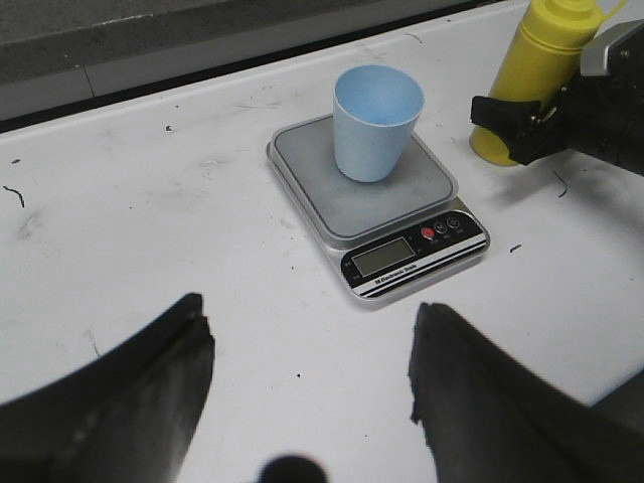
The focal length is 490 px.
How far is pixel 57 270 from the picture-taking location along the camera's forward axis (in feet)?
1.378

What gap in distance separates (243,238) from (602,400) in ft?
1.061

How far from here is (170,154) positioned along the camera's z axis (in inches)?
20.04

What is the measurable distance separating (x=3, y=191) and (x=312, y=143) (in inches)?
11.49

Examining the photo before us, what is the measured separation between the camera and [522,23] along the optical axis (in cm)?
43.8

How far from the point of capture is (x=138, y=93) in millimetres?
559

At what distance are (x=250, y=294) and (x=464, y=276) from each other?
19.3cm

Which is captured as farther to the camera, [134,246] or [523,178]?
[523,178]

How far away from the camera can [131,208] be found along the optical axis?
1.524ft

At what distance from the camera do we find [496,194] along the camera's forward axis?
512mm

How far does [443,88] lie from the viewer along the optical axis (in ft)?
2.008

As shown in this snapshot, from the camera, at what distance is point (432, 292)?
43.4 centimetres

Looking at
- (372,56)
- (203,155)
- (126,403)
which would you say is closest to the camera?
(126,403)

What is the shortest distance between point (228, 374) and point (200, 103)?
0.315 m

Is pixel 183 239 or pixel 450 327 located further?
pixel 183 239

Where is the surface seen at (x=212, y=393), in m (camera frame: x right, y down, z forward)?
(-0.082, 0.130, 0.368)

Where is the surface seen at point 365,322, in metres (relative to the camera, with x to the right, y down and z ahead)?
(0.036, 0.086, 0.412)

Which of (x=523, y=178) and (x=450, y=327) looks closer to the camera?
(x=450, y=327)

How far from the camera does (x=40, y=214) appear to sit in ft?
1.483

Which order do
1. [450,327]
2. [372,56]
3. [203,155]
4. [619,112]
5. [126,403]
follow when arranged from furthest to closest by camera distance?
[372,56], [203,155], [619,112], [450,327], [126,403]

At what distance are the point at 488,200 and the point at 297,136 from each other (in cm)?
20.5

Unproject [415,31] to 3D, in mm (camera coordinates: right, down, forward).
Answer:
(127, -257, 680)

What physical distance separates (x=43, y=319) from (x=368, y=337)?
25.9 cm
